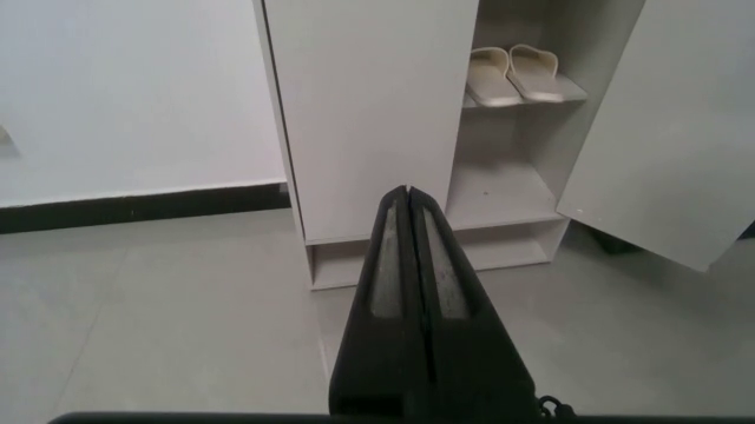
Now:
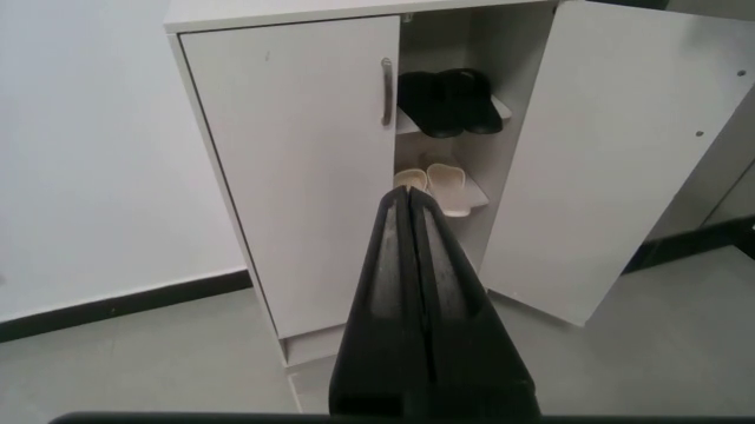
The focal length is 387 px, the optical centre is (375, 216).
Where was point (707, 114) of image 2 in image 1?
out of view
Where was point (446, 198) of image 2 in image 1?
[532, 84]
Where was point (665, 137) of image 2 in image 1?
out of view
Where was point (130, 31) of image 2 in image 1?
out of view
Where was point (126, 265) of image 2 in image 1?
[147, 156]
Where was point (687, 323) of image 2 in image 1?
out of view
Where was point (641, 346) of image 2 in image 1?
out of view
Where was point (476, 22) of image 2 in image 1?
out of view
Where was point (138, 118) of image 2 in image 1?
out of view
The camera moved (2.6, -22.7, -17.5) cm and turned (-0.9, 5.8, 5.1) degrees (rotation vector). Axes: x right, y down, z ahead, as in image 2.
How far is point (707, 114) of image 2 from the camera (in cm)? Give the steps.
In image 1: out of view, so can't triangulate
Depth ≈ 53.2 cm
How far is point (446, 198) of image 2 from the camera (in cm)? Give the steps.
In image 1: (532, 84)
Lens distortion: small
Corrected for the turn = (532, 84) rotated by (0.9, -5.8, -5.1) degrees = (477, 70)
Shift in y = 70 − 198 = -128 px
Pixels from centre = 70 − 216 = -146 px
Depth = (focal length × move down − pixels from centre × move ahead) / shift = (387 × (-22.7) − (-146) × (-17.5)) / (-128) = (-8784.9 − 2555) / (-128) = -11339.9 / (-128) = 88.6 cm
